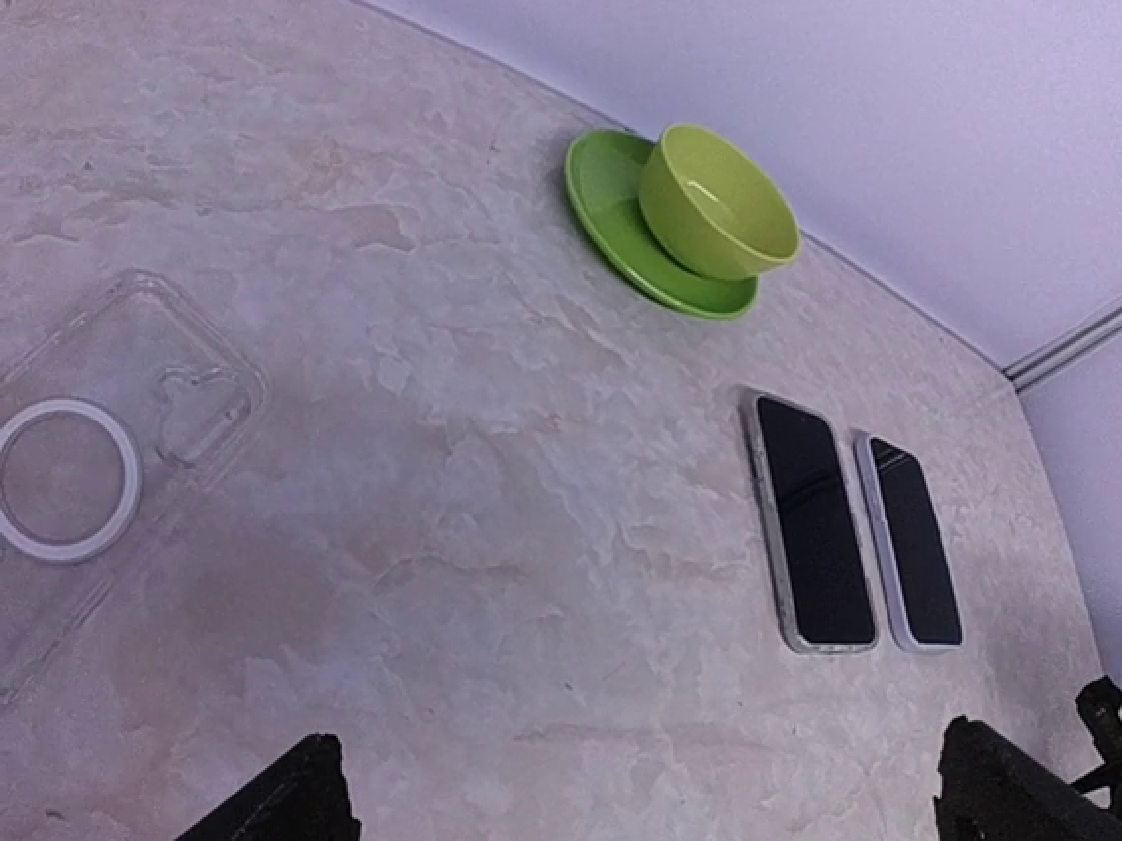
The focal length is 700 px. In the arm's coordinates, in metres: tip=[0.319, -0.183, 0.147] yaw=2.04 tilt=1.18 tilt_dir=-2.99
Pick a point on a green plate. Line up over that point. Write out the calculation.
Green plate: pixel (604, 157)
Where the gripper would land: (367, 805)
Offset right in the picture ≈ 0.068 m
Offset up in the picture ≈ 0.367 m
Picture right, in the arm's axes = (cos(yaw), sin(yaw)) = (cos(2.04), sin(2.04)) = (-0.452, 0.892)
Picture up, in the arm's axes = (-sin(yaw), cos(yaw)) = (-0.892, -0.452)
Move = offset right · picture right + offset up · picture up = 0.068 · (-0.452, 0.892) + 0.367 · (-0.892, -0.452) = (-0.358, -0.105) m
Goal = tip + move = (0.319, -0.183) + (-0.358, -0.105) = (-0.039, -0.288) m
Distance to move = √((-0.358)² + (-0.105)²) = 0.373 m
Lined up to begin with (within 0.02 m)? 0.373 ≥ 0.02, so no
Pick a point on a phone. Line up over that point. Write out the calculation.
Phone: pixel (812, 537)
Where the gripper would land: (367, 805)
Offset right in the picture ≈ 0.216 m
Offset up in the picture ≈ 0.152 m
Picture right, in the arm's axes = (cos(yaw), sin(yaw)) = (cos(2.04), sin(2.04)) = (-0.452, 0.892)
Picture up, in the arm's axes = (-sin(yaw), cos(yaw)) = (-0.892, -0.452)
Move = offset right · picture right + offset up · picture up = 0.216 · (-0.452, 0.892) + 0.152 · (-0.892, -0.452) = (-0.233, 0.124) m
Goal = tip + move = (0.319, -0.183) + (-0.233, 0.124) = (0.086, -0.059) m
Distance to move = √((-0.233)² + 0.124²) = 0.264 m
Lined up to begin with (within 0.02 m)? 0.264 ≥ 0.02, so no
